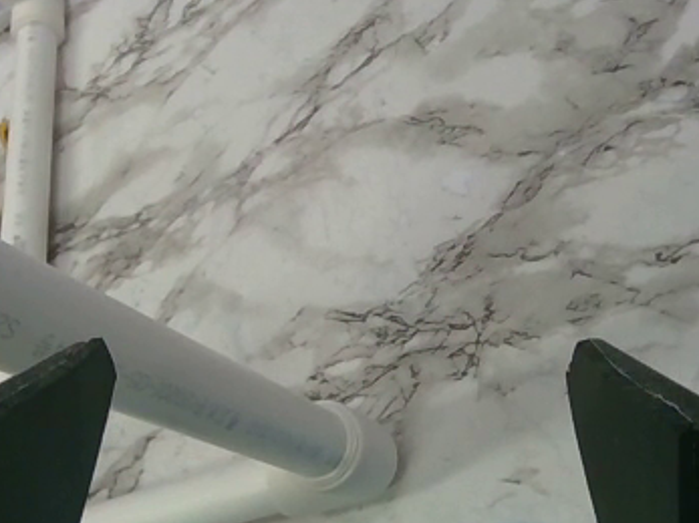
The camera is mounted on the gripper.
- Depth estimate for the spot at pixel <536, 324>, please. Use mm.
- ~322 mm.
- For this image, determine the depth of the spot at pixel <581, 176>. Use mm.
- ~337 mm.
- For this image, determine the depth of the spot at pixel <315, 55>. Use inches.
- ~17.0 in.
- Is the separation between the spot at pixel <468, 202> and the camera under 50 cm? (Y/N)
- Y.
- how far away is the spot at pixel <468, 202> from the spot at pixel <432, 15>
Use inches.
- ~4.5 in.
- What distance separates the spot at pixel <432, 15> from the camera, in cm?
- ~40.8 cm.
